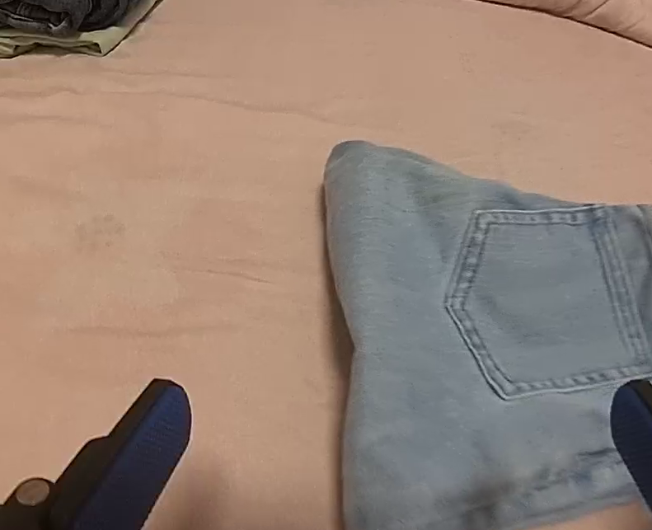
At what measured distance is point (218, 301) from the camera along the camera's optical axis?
0.249 metres

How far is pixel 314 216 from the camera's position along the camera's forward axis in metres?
0.291

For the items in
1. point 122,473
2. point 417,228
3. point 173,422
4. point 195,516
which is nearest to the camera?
point 122,473

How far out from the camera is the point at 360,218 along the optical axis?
0.790ft

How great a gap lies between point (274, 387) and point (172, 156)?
0.563ft

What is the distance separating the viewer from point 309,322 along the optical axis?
0.246 meters

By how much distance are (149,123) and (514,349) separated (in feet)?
0.917

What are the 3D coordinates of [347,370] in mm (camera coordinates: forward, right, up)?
(231, 9, -49)

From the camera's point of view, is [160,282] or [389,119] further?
[389,119]

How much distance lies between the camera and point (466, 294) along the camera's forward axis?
8.86 inches

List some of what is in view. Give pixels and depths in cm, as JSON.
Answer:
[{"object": "pink bed sheet", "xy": [159, 213], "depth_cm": 28.2}]

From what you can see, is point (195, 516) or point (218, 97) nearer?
point (195, 516)

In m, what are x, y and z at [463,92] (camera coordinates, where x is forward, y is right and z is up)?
(0.402, 0.114, 0.147)

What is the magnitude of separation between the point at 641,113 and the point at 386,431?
441 mm

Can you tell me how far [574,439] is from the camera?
0.629 ft

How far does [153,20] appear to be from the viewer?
445 millimetres

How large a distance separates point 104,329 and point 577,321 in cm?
22.9

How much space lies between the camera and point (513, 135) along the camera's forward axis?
0.369 meters
